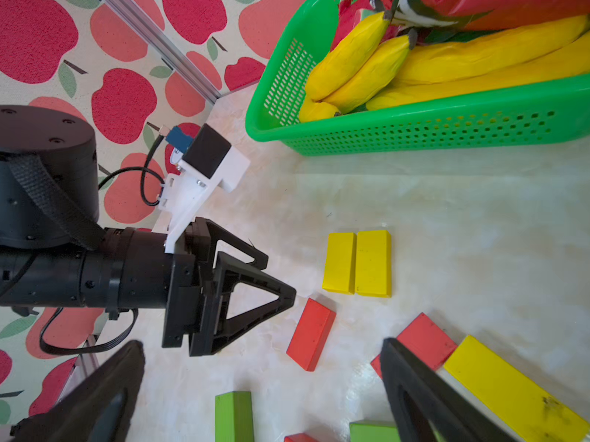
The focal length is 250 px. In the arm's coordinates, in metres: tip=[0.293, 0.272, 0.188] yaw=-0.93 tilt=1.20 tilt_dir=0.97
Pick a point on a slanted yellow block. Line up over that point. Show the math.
Slanted yellow block: pixel (339, 272)
Spot straight below the gripper: (397, 383)
Gap right in the image ≈ -0.025 m
Gap up in the image ≈ 0.094 m
Image right, in the arm's axes = (cos(yaw), sin(yaw)) = (cos(-0.93), sin(-0.93)) = (0.598, -0.802)
Image up, in the arm's axes = (-sin(yaw), cos(yaw)) = (0.802, 0.598)
Move = gap right × image right + gap up × image up = -0.025 × (0.598, -0.802) + 0.094 × (0.802, 0.598) = (0.060, 0.076) m
Target = tip + move = (0.293, 0.272) + (0.060, 0.076) = (0.353, 0.348) m
Length of the move = √(0.060² + 0.076²) = 0.097 m
Lined up before moving (within 0.02 m)? 0.097 ≥ 0.02, so no
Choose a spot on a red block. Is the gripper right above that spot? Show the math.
Red block: pixel (317, 318)
Spot straight below the gripper: (397, 383)
Gap right in the image ≈ -0.058 m
Gap up in the image ≈ 0.054 m
Image right, in the arm's axes = (cos(yaw), sin(yaw)) = (cos(-0.93), sin(-0.93)) = (0.598, -0.802)
Image up, in the arm's axes = (-sin(yaw), cos(yaw)) = (0.802, 0.598)
Move = gap right × image right + gap up × image up = -0.058 × (0.598, -0.802) + 0.054 × (0.802, 0.598) = (0.009, 0.079) m
Target = tip + move = (0.293, 0.272) + (0.009, 0.079) = (0.302, 0.351) m
Length of the move = √(0.009² + 0.079²) = 0.080 m
Lined up (within 0.02 m)? 0.080 ≥ 0.02, so no
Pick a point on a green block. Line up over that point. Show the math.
Green block: pixel (233, 404)
Spot straight below the gripper: (397, 383)
Gap right in the image ≈ -0.162 m
Gap up in the image ≈ -0.015 m
Image right, in the arm's axes = (cos(yaw), sin(yaw)) = (cos(-0.93), sin(-0.93)) = (0.598, -0.802)
Image up, in the arm's axes = (-sin(yaw), cos(yaw)) = (0.802, 0.598)
Move = gap right × image right + gap up × image up = -0.162 × (0.598, -0.802) + (-0.015) × (0.802, 0.598) = (-0.109, 0.121) m
Target = tip + move = (0.293, 0.272) + (-0.109, 0.121) = (0.184, 0.393) m
Length of the move = √((-0.109)² + 0.121²) = 0.163 m
Lined up before moving (within 0.02 m)? 0.163 ≥ 0.02, so no
